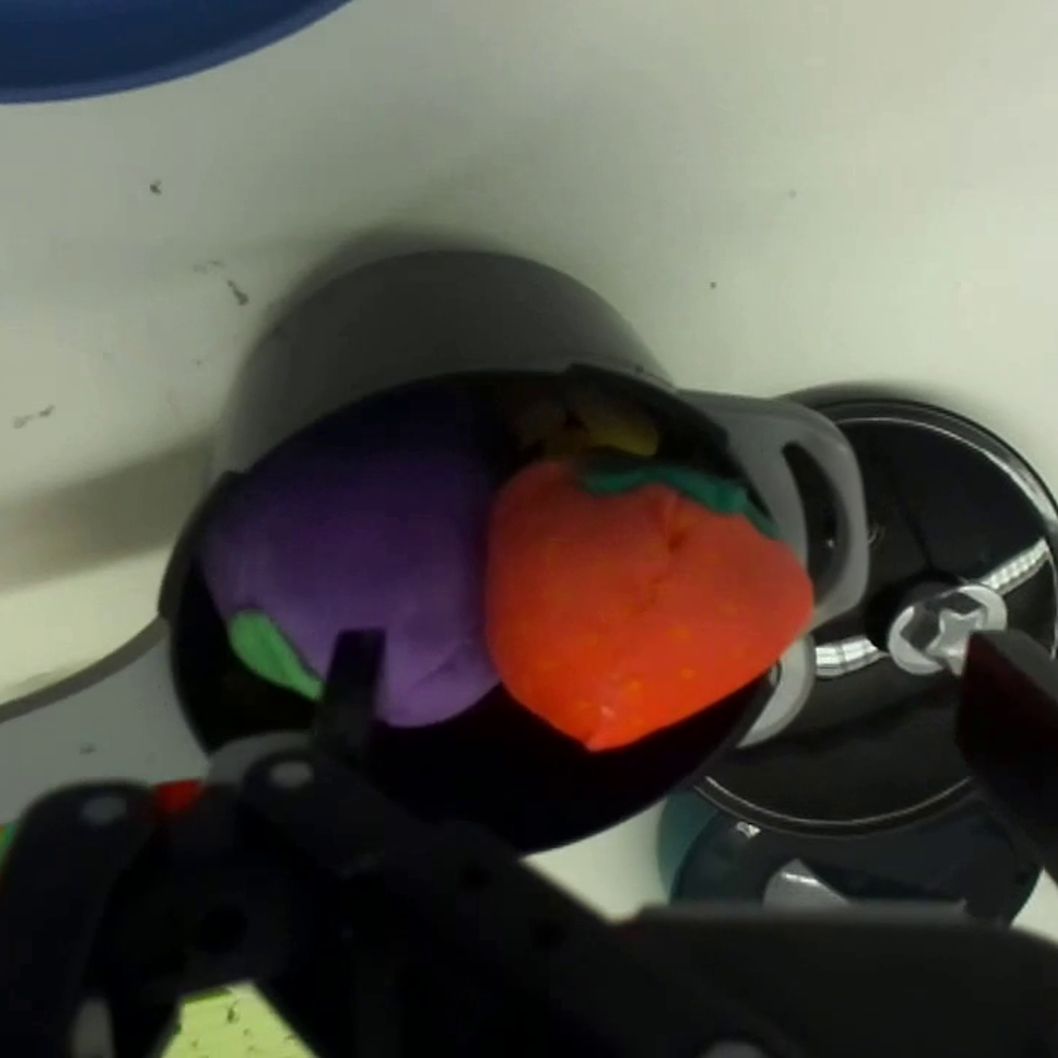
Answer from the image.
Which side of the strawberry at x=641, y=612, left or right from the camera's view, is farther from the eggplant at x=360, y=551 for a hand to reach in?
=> right
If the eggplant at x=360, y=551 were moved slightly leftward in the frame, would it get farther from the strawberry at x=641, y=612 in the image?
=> yes
